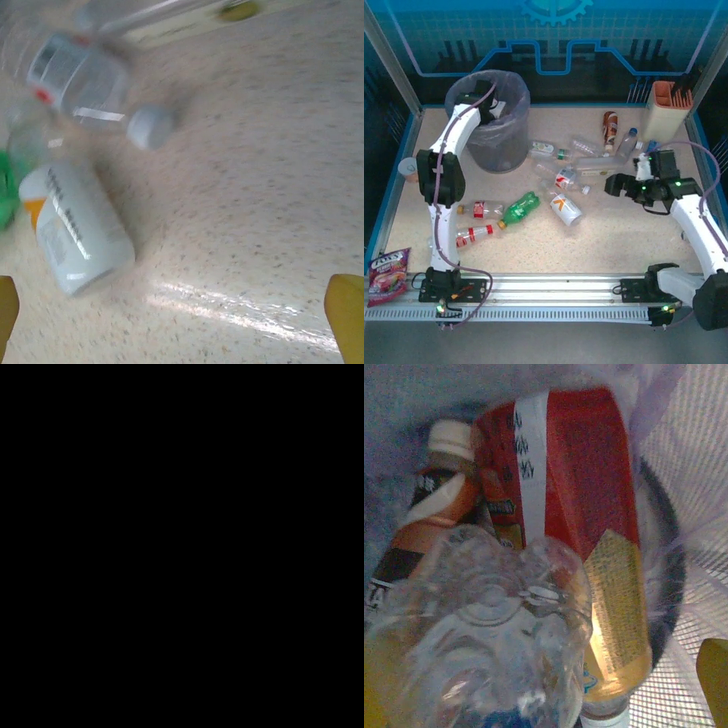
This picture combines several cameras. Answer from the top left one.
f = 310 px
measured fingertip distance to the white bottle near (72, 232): 6 inches.
